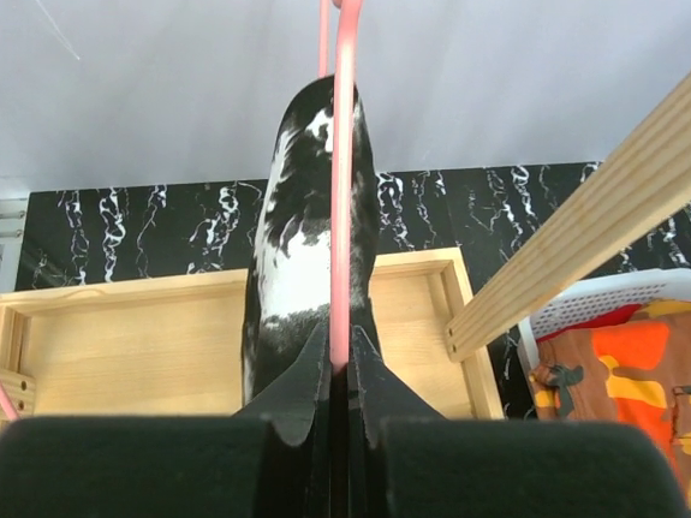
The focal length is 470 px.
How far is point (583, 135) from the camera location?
27.27 inches

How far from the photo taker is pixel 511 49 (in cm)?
52.2

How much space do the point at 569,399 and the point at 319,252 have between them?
35.9cm

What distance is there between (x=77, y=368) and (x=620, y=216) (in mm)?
580

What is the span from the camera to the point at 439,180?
0.719 m

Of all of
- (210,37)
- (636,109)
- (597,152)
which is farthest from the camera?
(597,152)

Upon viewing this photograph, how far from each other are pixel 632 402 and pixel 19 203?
0.806 meters

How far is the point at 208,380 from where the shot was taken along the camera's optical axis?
56.2cm

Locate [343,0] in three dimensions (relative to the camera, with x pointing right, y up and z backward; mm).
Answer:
(-1, 55, -100)

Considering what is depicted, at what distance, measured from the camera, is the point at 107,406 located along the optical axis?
54.0cm

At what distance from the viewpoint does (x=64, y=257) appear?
618mm

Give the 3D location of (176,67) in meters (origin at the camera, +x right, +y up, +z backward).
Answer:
(-0.176, 0.199, -0.490)

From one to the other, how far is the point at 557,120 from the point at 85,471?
727 millimetres

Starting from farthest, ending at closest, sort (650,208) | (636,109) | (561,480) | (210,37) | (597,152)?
(597,152)
(636,109)
(210,37)
(650,208)
(561,480)

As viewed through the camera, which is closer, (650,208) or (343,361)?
(343,361)

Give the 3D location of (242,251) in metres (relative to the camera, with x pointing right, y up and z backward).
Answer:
(-0.141, 0.010, -0.644)

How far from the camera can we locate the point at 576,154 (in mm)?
739

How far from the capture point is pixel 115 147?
592mm

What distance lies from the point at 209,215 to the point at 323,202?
0.505 m

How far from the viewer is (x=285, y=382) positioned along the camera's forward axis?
94mm

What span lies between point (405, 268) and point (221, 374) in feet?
0.877

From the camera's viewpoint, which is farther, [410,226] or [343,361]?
[410,226]

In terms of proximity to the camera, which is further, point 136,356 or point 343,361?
point 136,356
